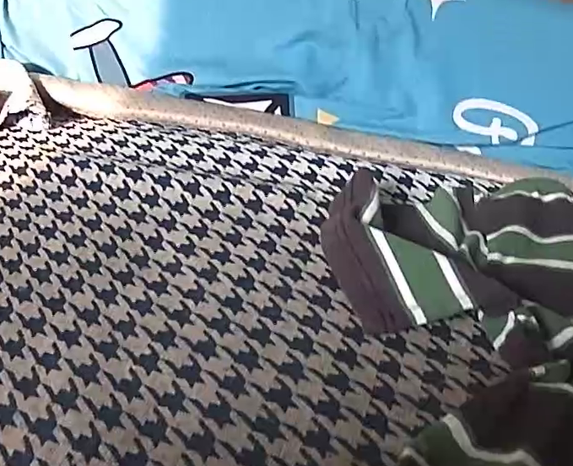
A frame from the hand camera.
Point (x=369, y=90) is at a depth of 22.8 inches.
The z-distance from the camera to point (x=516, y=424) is 10.7 inches.
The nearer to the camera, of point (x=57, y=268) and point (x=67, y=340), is point (x=67, y=340).
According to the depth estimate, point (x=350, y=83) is 22.9 inches from the camera.
